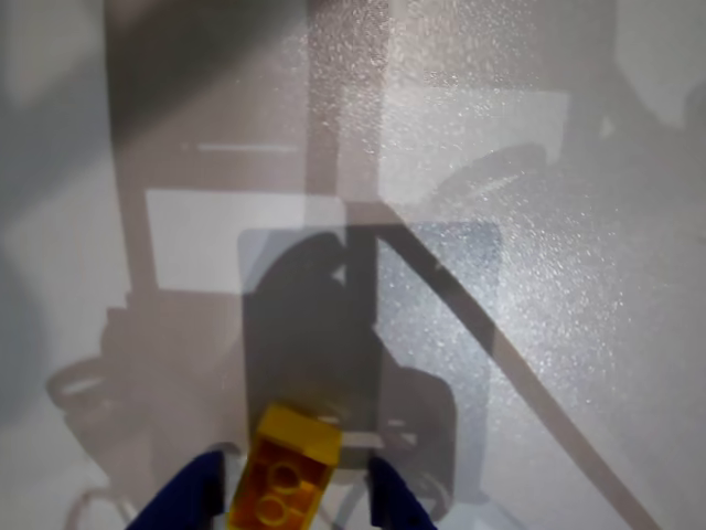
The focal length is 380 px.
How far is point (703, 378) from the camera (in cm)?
11.3
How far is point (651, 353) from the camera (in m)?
0.113
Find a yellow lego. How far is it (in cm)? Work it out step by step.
Position in the image: (300, 479)
Opposite edges: (247, 464), (323, 491)
Size in the image = sqrt((323 - 247)^2 + (491 - 464)^2) = 81 px
Real size ≈ 2.4 cm
Distance = focal length * real size / size in the image = 380 * 2.4 / 81 = 11.3 cm
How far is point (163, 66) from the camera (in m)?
0.105
